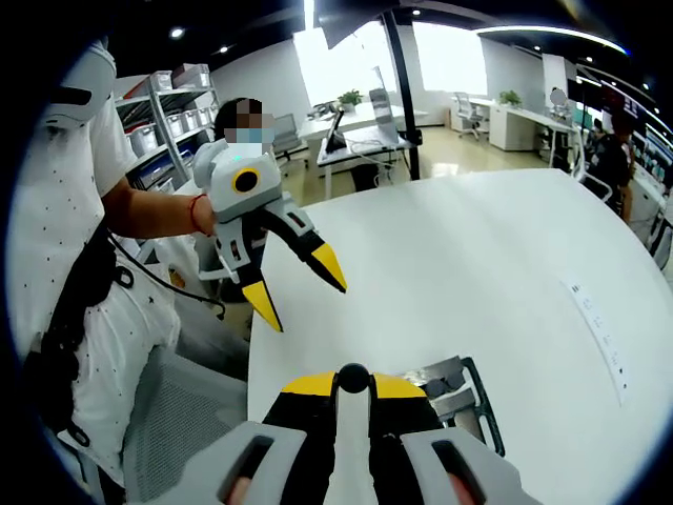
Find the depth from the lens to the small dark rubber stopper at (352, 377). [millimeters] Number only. 111
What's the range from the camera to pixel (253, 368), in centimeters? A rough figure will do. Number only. 30
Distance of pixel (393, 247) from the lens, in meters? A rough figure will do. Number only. 0.43
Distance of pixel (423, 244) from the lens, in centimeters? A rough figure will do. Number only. 42
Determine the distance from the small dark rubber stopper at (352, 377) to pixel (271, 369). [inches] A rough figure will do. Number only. 9
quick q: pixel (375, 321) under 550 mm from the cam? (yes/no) yes
